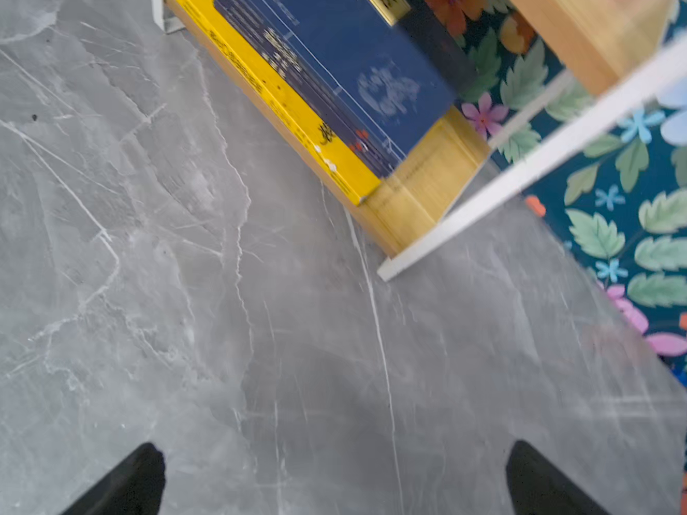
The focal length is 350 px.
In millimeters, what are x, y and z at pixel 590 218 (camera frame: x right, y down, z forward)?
(315, -46, 460)

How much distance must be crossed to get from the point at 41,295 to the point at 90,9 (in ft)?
0.749

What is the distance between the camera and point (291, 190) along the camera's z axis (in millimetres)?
309

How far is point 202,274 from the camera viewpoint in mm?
251

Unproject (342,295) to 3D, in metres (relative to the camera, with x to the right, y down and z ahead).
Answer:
(0.000, 0.030, 0.296)

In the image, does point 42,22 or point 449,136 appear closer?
point 42,22

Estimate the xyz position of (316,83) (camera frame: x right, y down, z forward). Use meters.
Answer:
(-0.020, -0.122, 0.262)

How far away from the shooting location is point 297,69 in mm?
265

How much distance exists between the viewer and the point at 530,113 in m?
0.358

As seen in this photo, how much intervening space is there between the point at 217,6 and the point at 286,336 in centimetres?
24.8

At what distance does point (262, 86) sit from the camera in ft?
0.896

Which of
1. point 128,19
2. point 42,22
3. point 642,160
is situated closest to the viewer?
point 42,22

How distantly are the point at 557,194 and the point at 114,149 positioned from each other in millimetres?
496

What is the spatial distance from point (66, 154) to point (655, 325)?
2.228ft

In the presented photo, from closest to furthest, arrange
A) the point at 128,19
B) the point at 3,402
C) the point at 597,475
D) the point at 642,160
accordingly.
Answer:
the point at 3,402 < the point at 128,19 < the point at 597,475 < the point at 642,160

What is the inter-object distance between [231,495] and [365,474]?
9.5 centimetres

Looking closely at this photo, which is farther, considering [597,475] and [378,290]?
[597,475]

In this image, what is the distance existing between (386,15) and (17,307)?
0.327 m

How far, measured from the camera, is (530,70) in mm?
411

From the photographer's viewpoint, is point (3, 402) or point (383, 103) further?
point (383, 103)

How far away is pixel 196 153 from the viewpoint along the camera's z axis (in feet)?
0.924

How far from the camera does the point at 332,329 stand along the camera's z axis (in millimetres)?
281

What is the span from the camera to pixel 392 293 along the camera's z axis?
1.044 feet
